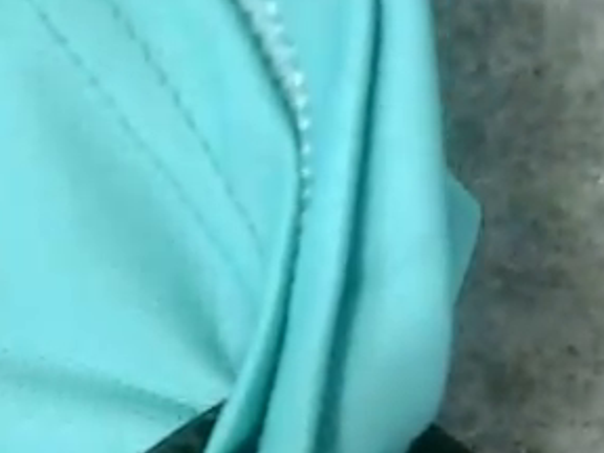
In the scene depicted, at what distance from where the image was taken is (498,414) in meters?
0.12

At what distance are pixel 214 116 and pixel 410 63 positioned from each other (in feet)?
0.08

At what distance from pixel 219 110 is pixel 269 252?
0.02 metres

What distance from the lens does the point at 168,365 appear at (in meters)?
0.12

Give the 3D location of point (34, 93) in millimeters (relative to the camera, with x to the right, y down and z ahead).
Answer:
(-32, -16, 120)

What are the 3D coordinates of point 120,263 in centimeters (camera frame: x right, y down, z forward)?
(-2.3, 0.5, 12.1)

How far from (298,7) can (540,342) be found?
4.9cm

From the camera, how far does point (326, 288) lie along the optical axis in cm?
10.5

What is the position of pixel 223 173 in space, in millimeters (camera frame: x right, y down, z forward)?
(-9, -6, 115)

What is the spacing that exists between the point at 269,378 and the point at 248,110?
0.03 m

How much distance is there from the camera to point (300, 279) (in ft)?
0.35

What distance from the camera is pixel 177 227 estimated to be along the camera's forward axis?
0.388 ft

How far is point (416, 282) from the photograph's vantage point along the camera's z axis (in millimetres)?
103

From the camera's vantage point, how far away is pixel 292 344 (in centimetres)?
10.8

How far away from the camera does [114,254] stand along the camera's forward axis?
0.12 m

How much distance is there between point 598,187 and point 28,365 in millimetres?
76

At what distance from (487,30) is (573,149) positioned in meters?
0.02

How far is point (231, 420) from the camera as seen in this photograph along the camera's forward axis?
4.37 inches
